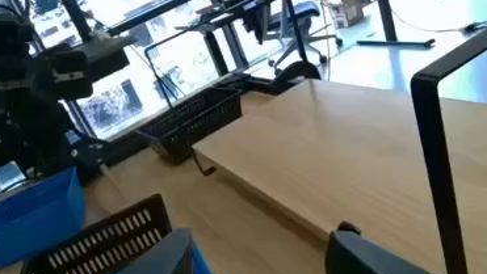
how far forward must the claw go to be level with the black basket seen at (118, 237) Around 28.9 centimeters to go.
Does the black basket seen at (118, 237) appear on the right-hand side relative to the gripper? No.
